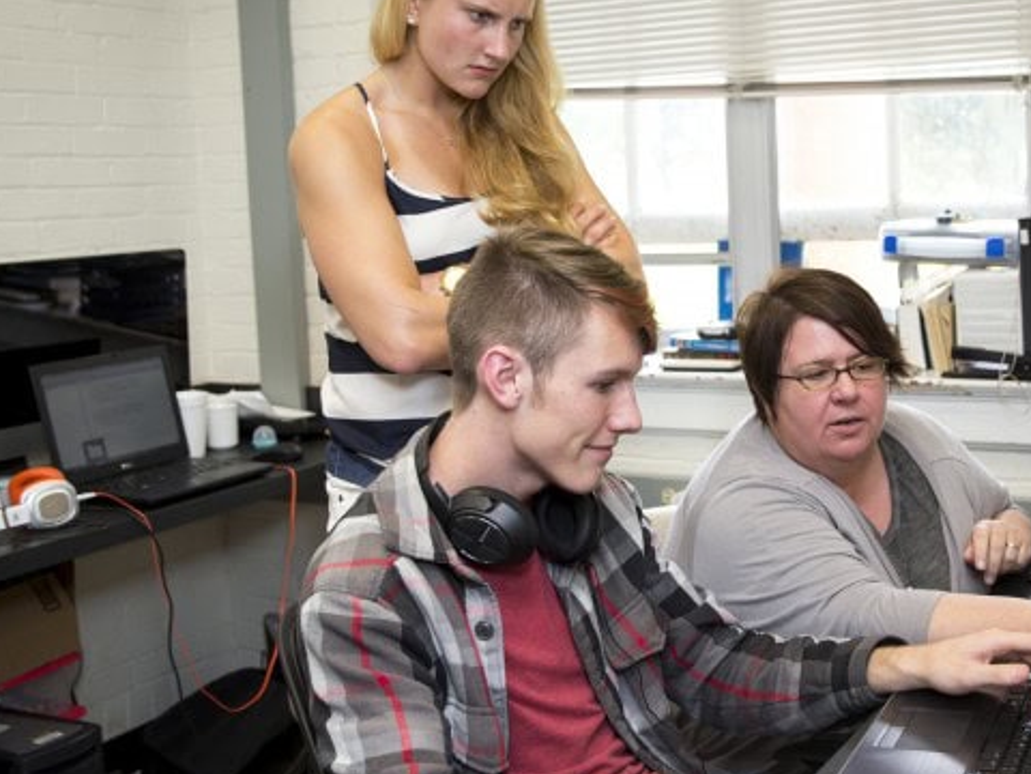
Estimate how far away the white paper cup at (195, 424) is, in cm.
353.9
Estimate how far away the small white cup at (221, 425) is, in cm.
358.6
